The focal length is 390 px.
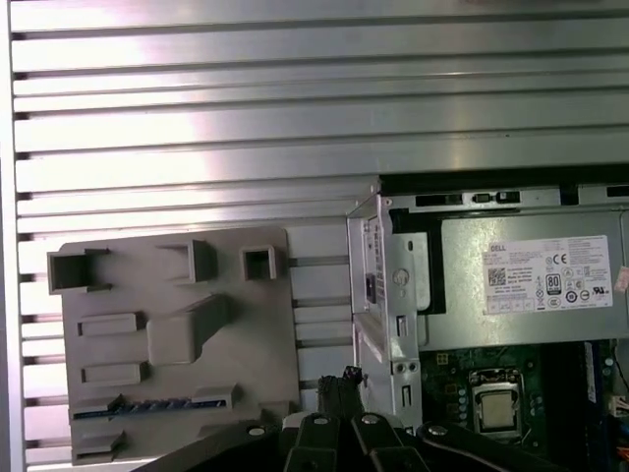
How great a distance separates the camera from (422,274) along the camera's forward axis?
21.4cm

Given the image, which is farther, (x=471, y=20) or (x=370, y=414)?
(x=471, y=20)

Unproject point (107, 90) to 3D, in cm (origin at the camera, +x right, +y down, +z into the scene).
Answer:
(-20.3, -14.9, 38.1)

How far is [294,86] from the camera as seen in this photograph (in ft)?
1.261

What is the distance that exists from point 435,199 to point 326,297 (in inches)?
7.43

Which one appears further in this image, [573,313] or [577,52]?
[577,52]

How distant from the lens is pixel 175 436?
366mm

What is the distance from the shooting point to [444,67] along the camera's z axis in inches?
15.32

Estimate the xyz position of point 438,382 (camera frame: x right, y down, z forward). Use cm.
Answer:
(11.8, 13.2, 36.5)

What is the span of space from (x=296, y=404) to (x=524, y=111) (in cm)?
36.8

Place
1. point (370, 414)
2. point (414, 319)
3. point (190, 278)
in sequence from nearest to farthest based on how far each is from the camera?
1. point (370, 414)
2. point (414, 319)
3. point (190, 278)

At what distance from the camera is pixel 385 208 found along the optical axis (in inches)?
8.57

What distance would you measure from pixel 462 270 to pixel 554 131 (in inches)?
10.31

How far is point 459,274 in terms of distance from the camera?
0.742 ft

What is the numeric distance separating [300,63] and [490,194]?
251 mm

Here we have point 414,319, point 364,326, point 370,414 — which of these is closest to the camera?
point 370,414

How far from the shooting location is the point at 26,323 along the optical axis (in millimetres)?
375

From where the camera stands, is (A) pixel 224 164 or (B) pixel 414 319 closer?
(B) pixel 414 319

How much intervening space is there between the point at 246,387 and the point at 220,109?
270 millimetres

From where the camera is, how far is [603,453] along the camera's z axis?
1.135 ft

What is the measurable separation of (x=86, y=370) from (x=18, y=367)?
0.076m

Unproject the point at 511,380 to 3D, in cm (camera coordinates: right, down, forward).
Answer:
(18.8, 13.1, 36.5)

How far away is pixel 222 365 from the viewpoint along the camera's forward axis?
14.51 inches
